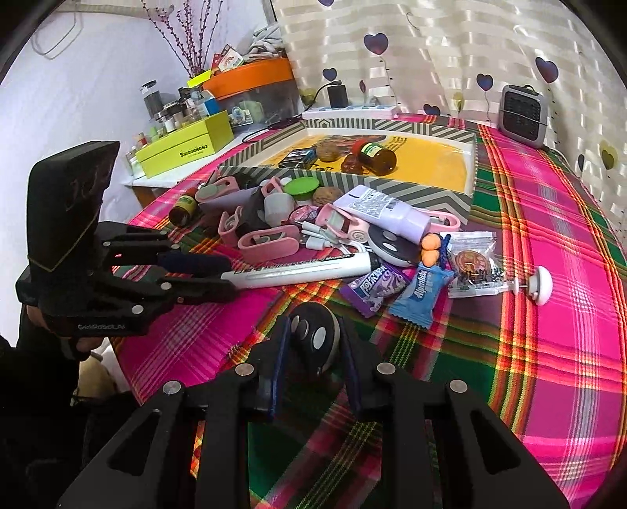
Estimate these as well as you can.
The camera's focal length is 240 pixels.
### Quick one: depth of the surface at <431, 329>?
around 12 centimetres

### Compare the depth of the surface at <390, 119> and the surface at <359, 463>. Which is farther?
the surface at <390, 119>

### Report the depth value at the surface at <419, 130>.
around 32 centimetres

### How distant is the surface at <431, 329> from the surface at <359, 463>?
around 8 centimetres

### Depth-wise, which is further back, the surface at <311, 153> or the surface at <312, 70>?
the surface at <312, 70>

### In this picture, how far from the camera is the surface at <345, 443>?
around 9 centimetres

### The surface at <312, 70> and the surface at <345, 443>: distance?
around 80 centimetres

